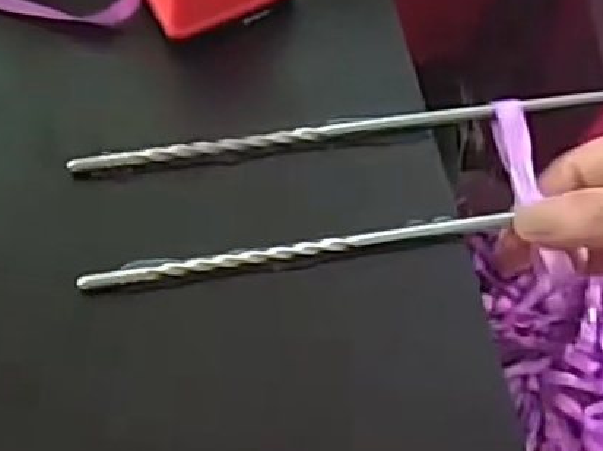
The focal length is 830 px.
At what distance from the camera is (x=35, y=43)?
1.146 ft

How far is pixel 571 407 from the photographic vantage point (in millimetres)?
637

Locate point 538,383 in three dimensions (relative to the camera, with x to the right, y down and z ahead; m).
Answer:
(0.174, 0.116, 0.650)

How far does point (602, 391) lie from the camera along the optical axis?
25.27 inches

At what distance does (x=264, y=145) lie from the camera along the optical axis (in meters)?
0.33

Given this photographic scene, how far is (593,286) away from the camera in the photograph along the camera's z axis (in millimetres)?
682

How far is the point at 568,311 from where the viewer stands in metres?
0.68

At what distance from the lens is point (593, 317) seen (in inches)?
26.20

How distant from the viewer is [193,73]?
0.38 m

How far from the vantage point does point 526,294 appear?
2.240 feet
